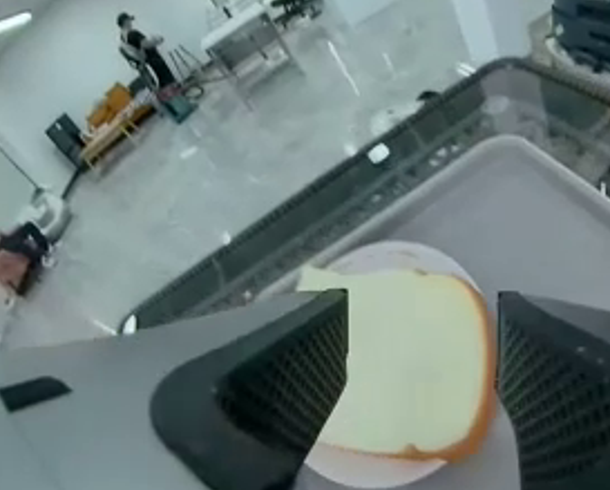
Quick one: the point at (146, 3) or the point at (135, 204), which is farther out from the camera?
The point at (146, 3).

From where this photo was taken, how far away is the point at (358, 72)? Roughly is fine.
261 cm.

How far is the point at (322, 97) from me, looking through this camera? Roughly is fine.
269 cm.

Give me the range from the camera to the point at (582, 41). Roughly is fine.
73 cm.

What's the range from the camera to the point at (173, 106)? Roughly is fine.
433 cm.

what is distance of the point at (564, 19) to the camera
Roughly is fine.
74 cm.

